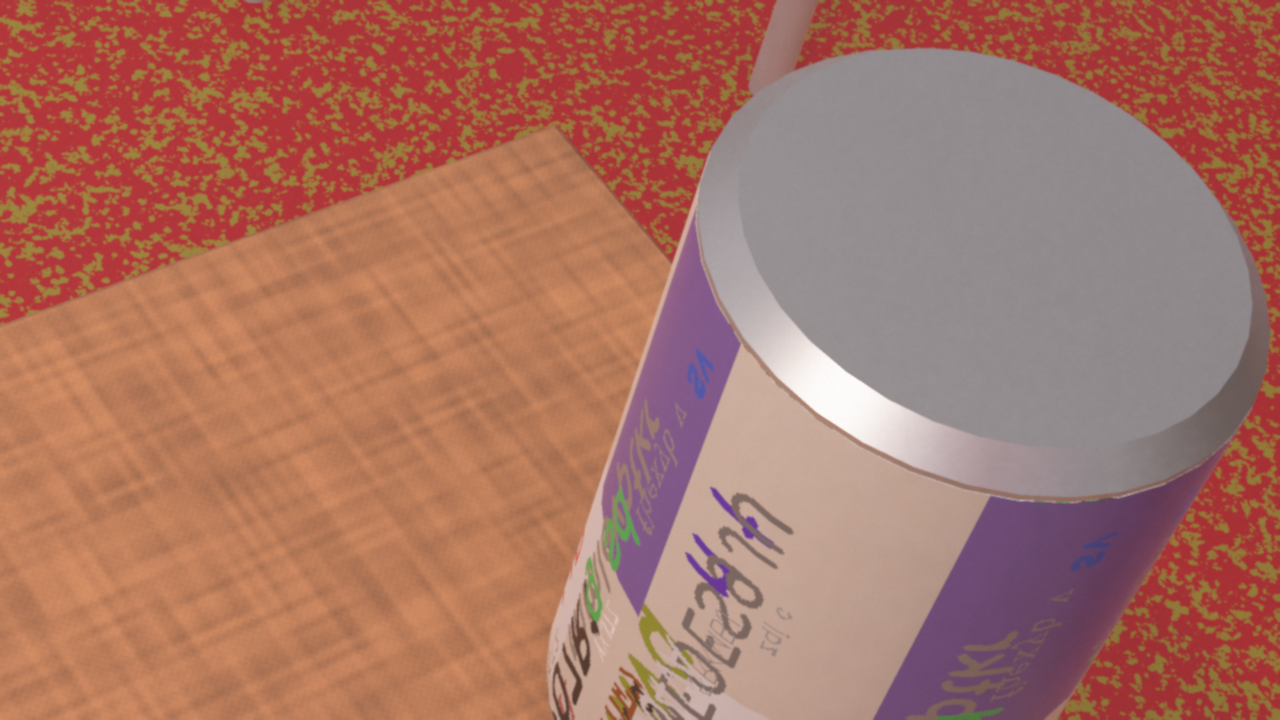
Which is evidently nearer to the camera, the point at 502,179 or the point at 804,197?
the point at 804,197

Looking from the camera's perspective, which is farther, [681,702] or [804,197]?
[681,702]

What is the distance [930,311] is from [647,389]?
4.5 cm

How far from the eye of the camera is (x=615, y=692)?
359 millimetres

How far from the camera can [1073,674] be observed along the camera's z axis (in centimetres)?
34.2

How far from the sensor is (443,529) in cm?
40.7

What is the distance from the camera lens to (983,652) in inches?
12.65

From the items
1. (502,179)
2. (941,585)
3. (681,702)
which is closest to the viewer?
(941,585)

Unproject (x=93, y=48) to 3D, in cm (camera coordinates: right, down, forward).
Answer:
(-37.7, -21.5, 177.0)

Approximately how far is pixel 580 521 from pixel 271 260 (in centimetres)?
7.1

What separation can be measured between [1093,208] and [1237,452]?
147.7 centimetres

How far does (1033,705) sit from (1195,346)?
0.189 ft

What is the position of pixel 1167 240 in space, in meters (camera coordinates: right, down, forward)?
(0.066, -0.015, 0.322)

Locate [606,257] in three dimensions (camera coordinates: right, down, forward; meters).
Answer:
(-0.006, -0.018, 0.452)

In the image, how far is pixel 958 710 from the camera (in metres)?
0.332

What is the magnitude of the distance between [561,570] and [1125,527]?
12.3cm

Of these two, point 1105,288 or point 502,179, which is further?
point 502,179

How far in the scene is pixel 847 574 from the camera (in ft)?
1.024

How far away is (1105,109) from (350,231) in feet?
0.508

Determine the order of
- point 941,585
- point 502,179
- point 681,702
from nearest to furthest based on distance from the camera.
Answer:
point 941,585
point 681,702
point 502,179

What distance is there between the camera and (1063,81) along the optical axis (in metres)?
0.338

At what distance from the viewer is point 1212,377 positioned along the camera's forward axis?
1.013 feet

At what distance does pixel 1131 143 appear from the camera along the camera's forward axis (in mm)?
333
